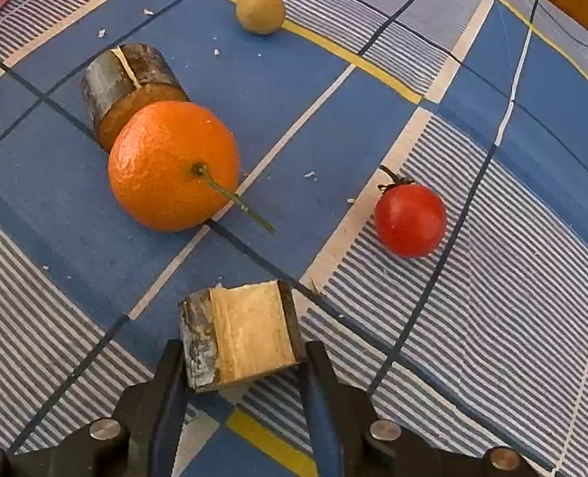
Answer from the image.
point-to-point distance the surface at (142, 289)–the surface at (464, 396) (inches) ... 4.7
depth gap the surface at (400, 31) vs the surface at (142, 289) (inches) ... 2.9
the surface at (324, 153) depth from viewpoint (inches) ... 6.3
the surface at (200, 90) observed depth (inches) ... 6.4
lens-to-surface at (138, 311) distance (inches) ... 4.8
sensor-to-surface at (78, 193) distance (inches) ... 5.3
